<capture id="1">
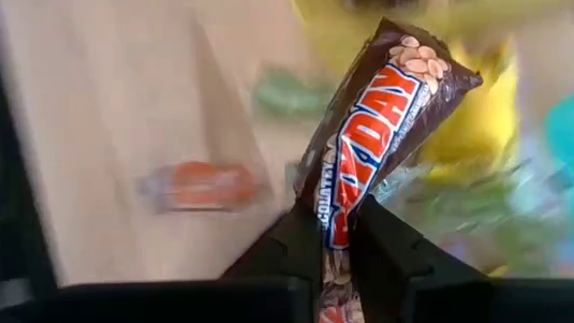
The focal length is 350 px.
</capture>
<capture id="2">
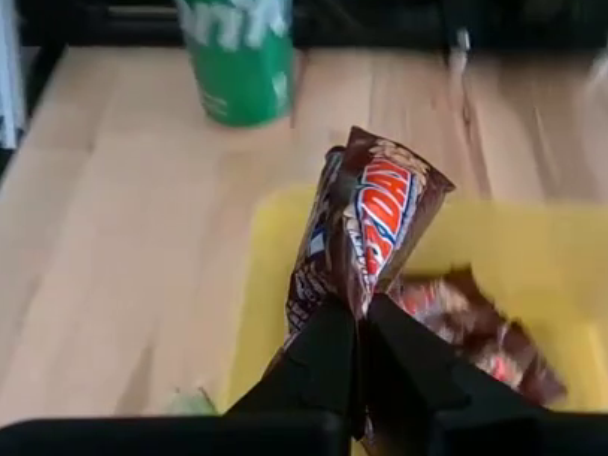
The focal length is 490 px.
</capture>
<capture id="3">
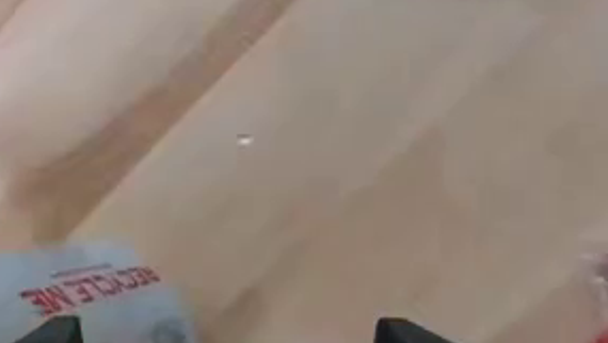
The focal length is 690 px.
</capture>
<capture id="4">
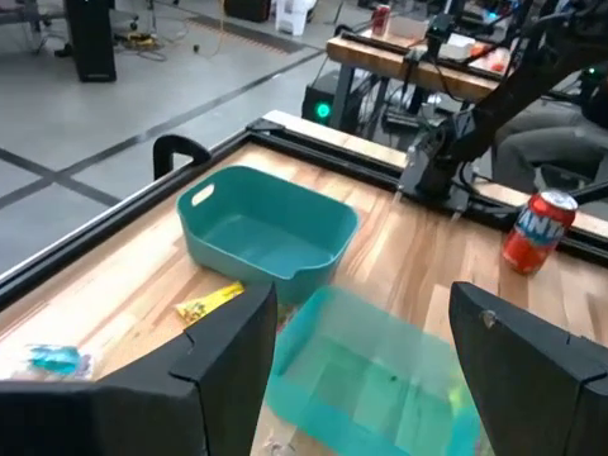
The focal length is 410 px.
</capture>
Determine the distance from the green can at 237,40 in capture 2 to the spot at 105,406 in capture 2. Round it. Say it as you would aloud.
twenty centimetres
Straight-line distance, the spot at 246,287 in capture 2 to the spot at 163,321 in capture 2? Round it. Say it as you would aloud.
nine centimetres
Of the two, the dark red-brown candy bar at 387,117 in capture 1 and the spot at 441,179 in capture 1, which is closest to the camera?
the dark red-brown candy bar at 387,117 in capture 1
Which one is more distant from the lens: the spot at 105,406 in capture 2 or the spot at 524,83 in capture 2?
the spot at 524,83 in capture 2
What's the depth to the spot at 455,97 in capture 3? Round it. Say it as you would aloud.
fifteen centimetres
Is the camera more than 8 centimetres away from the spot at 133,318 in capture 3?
yes
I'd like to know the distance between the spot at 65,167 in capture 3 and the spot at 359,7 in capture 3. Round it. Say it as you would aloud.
eight centimetres
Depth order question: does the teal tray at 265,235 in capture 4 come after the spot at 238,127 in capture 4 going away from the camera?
no
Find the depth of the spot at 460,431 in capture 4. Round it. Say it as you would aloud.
thirty-eight centimetres
